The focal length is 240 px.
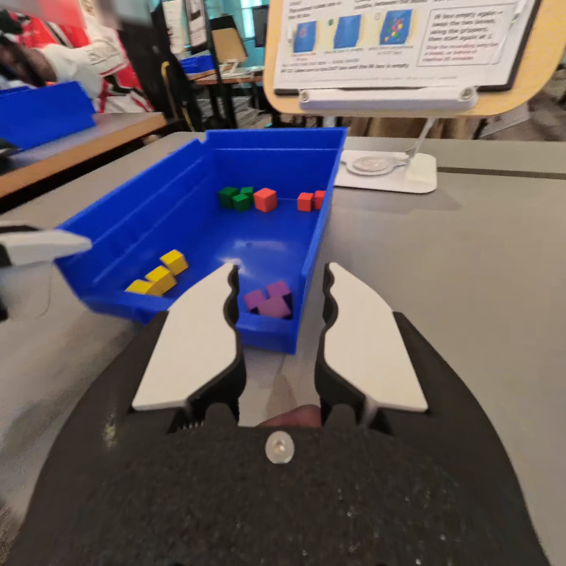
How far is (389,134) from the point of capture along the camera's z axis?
1502mm

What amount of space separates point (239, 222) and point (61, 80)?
90.4 centimetres

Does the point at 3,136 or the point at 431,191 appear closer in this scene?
the point at 431,191

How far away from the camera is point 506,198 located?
1.150ft

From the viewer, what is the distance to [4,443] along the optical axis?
0.181 meters

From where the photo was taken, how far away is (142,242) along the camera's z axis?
0.271 meters

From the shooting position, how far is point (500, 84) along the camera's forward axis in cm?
26.3

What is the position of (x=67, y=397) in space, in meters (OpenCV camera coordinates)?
(-0.183, 0.097, 0.202)

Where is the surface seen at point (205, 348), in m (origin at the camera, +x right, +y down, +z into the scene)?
(-0.025, 0.021, 0.076)

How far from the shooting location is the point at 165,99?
122.4 centimetres

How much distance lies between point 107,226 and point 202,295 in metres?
0.205

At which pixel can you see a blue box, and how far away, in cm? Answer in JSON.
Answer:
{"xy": [147, 220], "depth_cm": 27.6}

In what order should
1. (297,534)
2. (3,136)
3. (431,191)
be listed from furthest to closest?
(3,136) → (431,191) → (297,534)

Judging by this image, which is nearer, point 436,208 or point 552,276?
point 552,276

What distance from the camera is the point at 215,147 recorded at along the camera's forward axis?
375mm

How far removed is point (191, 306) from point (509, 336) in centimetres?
26.2

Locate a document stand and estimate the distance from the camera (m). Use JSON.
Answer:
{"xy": [398, 92], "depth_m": 0.284}

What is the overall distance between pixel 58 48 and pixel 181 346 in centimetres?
117.9

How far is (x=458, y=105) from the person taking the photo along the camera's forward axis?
27.4cm
